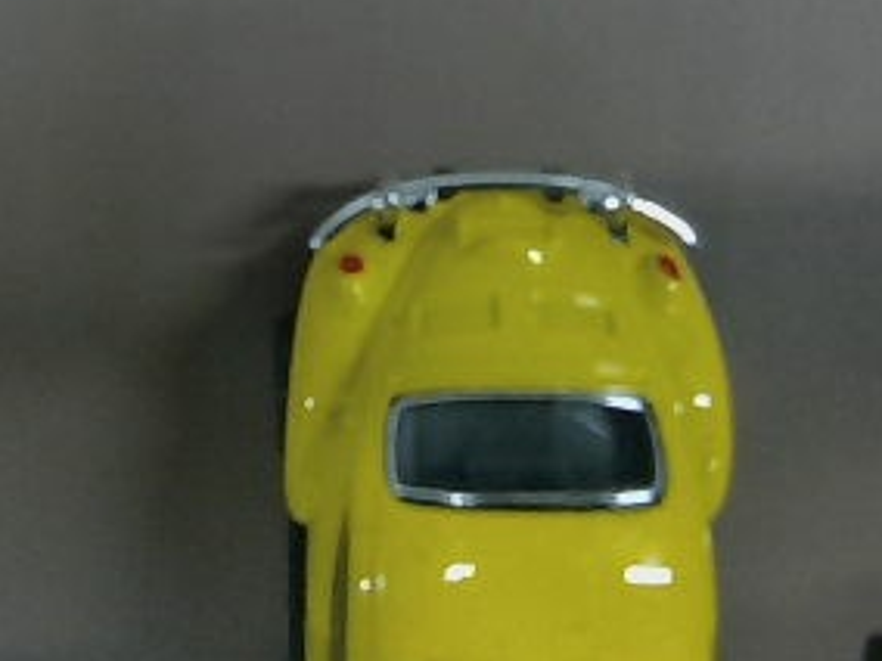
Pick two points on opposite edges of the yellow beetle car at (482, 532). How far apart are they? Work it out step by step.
Actual size ≈ 3.9 cm
Edges: (296, 532), (709, 532)
Size in pixels = 709 − 296 = 413 px
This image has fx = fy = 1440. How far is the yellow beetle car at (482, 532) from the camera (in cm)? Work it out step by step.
Distance = focal length × actual size ÷ size in pixels = 1440 × 3.9 ÷ 413 = 13.6 cm
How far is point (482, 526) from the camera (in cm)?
12.9
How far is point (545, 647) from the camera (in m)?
0.127
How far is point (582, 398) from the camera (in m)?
0.131
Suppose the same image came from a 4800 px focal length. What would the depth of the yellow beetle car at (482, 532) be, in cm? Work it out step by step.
Distance = focal length × actual size ÷ size in pixels = 4800 × 3.9 ÷ 413 = 45.3 cm
